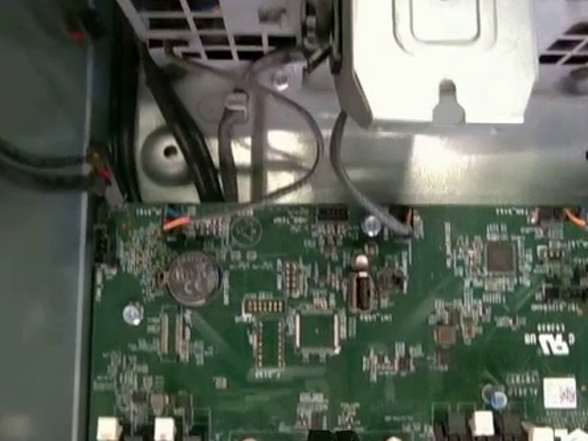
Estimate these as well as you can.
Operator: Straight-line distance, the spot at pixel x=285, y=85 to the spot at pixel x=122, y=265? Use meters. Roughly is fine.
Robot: 0.10
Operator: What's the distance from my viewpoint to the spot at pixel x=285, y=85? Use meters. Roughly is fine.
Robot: 0.23
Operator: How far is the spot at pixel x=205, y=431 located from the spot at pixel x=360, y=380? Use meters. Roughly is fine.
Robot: 0.06
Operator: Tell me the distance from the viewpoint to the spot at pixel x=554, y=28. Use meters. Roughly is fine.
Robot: 0.19
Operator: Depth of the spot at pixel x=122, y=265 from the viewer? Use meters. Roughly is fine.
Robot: 0.21
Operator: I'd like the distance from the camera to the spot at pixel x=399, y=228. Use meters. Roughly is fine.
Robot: 0.20
